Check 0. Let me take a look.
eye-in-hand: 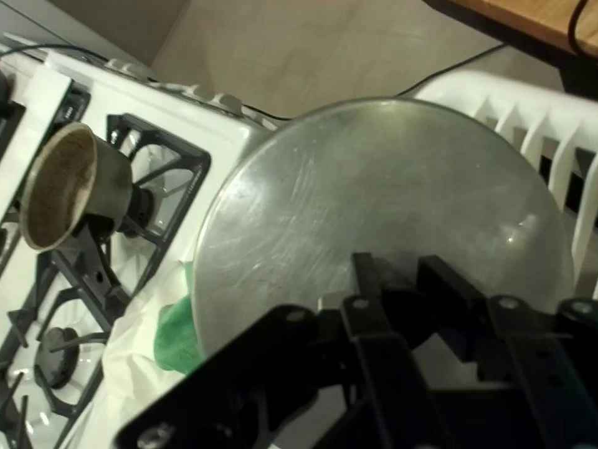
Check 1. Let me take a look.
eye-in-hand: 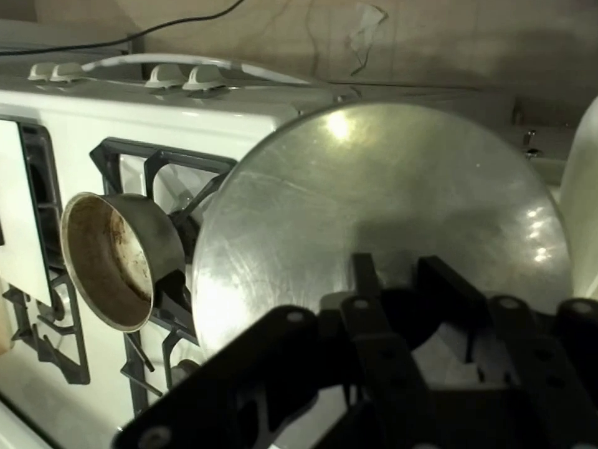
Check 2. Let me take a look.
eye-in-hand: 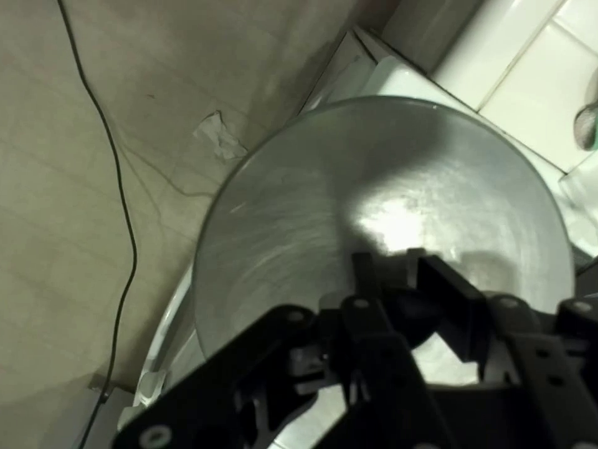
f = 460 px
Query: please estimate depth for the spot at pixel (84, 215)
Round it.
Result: 156 centimetres
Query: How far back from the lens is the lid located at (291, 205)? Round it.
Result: 17 centimetres
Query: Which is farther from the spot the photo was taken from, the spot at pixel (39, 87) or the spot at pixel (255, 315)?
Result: the spot at pixel (39, 87)
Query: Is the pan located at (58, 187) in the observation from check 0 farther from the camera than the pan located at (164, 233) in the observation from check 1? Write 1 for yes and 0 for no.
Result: 1
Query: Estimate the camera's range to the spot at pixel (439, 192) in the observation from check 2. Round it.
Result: 17 centimetres
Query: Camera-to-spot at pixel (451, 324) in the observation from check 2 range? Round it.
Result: 13 centimetres
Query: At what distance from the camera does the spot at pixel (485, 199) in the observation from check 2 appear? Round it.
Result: 17 centimetres
